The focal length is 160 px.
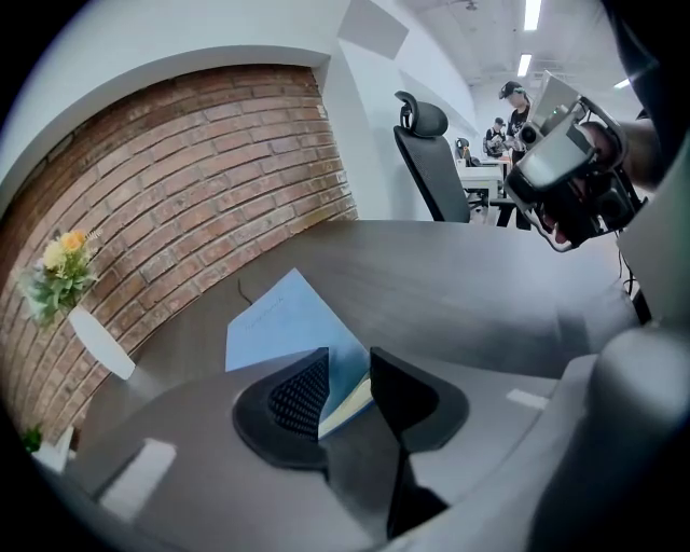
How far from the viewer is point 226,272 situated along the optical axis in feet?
1.475

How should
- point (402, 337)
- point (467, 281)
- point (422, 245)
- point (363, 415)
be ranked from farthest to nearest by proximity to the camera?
point (422, 245)
point (467, 281)
point (402, 337)
point (363, 415)

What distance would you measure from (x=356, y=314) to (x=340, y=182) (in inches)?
26.16

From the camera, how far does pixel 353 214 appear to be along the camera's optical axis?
2.504 ft

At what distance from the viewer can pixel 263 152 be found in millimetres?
431

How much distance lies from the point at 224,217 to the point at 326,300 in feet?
1.444

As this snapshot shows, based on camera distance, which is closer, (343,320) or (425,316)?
(425,316)

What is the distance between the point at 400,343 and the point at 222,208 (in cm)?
56.3

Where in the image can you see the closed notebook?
(280,322)

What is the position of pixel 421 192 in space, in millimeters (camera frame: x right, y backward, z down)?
(237, -468, -267)

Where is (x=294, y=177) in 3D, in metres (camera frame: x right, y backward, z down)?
(-0.193, -0.530, -0.359)

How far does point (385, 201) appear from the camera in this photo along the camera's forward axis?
631 millimetres

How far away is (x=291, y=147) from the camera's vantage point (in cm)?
48.7

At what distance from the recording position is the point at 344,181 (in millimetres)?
685

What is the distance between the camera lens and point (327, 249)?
38.3 centimetres

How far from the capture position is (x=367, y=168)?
0.592 meters

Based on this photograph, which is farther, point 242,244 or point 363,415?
point 242,244

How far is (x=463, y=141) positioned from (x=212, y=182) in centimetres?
324.2
